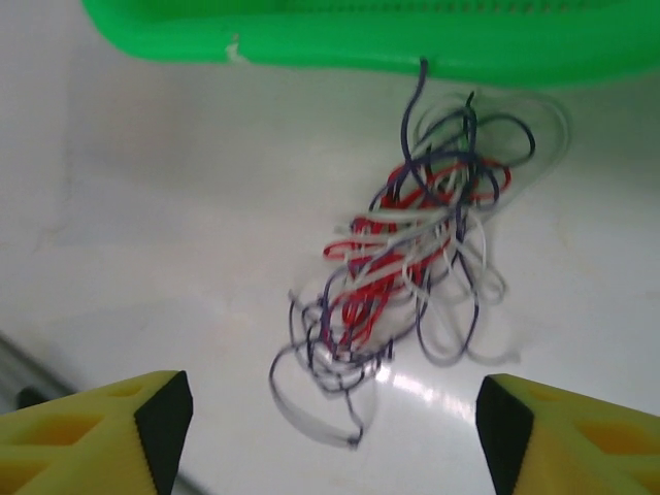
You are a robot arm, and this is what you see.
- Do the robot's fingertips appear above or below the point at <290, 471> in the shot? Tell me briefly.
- The robot's fingertips appear above the point at <290, 471> in the shot.
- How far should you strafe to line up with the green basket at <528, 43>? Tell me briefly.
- My estimate is 4.4 centimetres right.
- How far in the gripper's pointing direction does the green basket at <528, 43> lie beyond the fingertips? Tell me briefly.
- Close to 3.5 centimetres.
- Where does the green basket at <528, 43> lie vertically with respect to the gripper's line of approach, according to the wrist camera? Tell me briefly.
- 7.3 centimetres up relative to the gripper axis.
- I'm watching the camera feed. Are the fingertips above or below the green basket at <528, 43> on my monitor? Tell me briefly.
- In the shot, the fingertips are below the green basket at <528, 43>.
